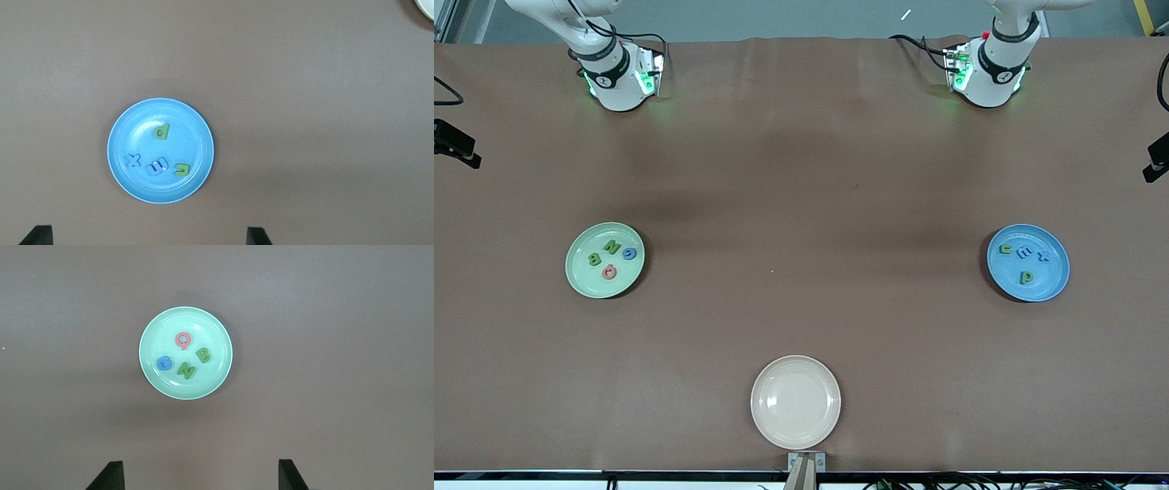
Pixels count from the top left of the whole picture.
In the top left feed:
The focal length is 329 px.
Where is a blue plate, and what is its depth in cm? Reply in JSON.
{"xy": [137, 130], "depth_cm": 63.1}
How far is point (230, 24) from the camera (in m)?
0.625
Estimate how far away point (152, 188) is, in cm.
63.0
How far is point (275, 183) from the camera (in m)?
0.642
